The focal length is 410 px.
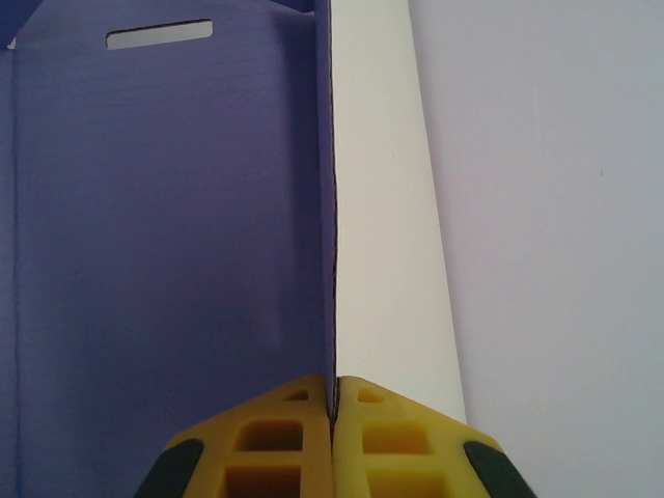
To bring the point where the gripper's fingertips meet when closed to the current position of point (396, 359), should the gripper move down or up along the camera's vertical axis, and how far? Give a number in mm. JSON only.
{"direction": "down", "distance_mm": 69}

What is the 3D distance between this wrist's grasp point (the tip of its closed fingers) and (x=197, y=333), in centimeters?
5.7

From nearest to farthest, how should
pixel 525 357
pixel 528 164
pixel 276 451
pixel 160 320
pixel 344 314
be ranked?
1. pixel 276 451
2. pixel 160 320
3. pixel 344 314
4. pixel 528 164
5. pixel 525 357

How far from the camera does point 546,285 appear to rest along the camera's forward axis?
1.530 feet

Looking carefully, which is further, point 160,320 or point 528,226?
point 528,226

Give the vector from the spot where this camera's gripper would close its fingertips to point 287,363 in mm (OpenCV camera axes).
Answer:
(-15, 0, 32)

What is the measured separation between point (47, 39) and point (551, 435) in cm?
62.8

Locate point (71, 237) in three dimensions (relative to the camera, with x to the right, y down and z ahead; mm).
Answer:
(-85, -4, 130)

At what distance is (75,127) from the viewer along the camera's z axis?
132 millimetres

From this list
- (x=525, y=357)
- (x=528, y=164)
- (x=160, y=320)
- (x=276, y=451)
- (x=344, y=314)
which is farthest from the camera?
(x=525, y=357)

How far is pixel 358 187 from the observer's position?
333 millimetres

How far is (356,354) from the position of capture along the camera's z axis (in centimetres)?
32.0

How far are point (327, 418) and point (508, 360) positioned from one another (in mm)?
516

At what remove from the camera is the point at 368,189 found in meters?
0.349

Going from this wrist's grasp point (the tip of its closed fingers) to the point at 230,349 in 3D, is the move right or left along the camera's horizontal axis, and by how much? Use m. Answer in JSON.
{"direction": "left", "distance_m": 0.034}

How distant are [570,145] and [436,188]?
150mm

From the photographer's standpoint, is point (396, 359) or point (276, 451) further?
point (396, 359)

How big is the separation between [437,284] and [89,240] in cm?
41.6

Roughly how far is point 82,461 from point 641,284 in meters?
0.491

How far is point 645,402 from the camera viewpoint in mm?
449

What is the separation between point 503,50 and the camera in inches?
16.32

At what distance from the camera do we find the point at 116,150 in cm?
13.2

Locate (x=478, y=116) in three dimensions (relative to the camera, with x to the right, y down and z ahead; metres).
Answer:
(0.160, -0.146, 0.448)

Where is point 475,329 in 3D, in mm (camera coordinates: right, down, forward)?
(186, 107, 532)

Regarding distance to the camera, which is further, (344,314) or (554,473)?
(554,473)

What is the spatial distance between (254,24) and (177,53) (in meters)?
0.027

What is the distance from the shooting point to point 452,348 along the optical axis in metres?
0.533
